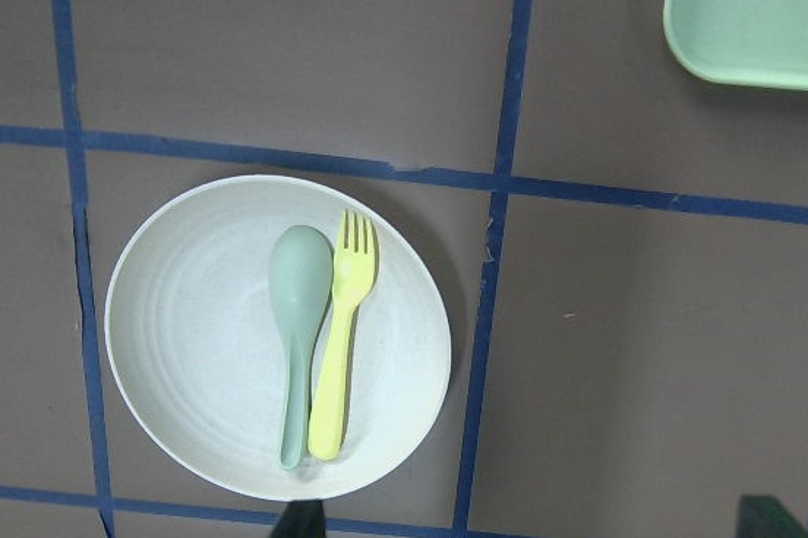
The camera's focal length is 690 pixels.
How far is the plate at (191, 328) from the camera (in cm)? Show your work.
Actual span ≈ 19.8 cm
Opposite edges: (106, 338), (450, 338)
Apparent span = 450 − 106 = 344 px
Depth = focal length × actual span / apparent span = 690 × 19.8 / 344 = 39.7 cm
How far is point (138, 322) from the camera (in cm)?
41.0
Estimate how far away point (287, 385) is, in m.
0.41
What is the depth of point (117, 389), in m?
0.43
